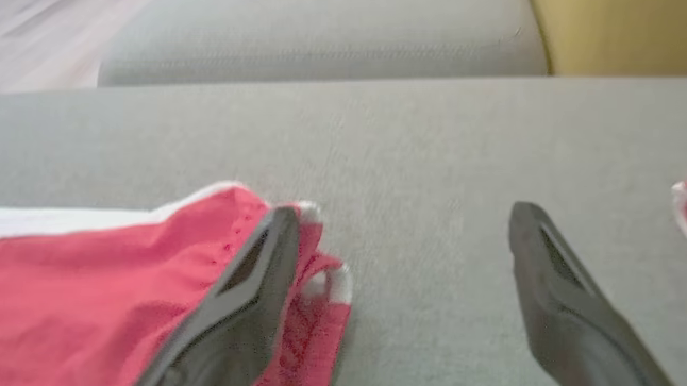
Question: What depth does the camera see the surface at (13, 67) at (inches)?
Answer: 62.5 inches

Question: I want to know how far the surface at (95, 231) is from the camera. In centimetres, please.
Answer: 27.4 centimetres

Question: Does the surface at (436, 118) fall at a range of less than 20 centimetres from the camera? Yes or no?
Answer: no

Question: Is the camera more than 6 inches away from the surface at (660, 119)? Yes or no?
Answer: yes

